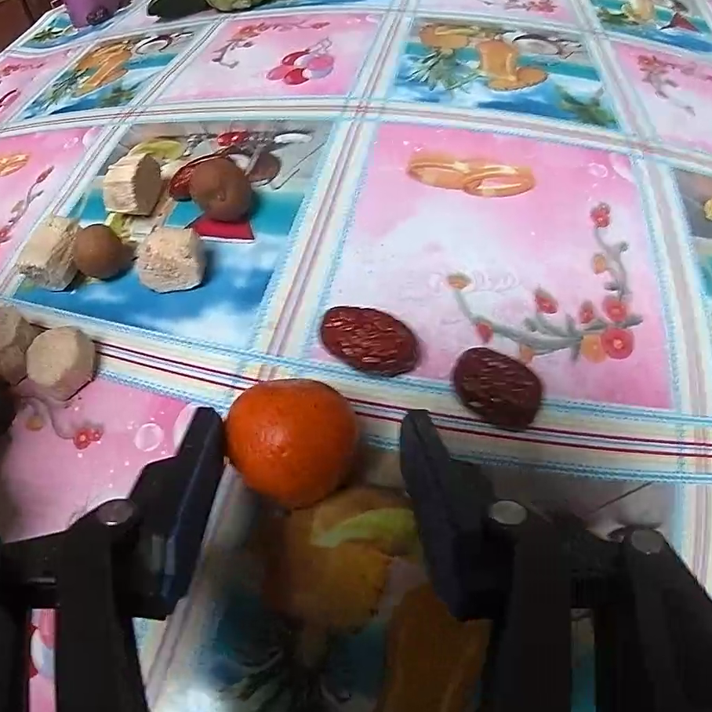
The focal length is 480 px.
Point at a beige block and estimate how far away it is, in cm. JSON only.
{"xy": [167, 262], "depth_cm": 16.9}
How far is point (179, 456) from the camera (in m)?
0.098
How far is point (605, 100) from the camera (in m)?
0.217
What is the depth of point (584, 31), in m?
0.270
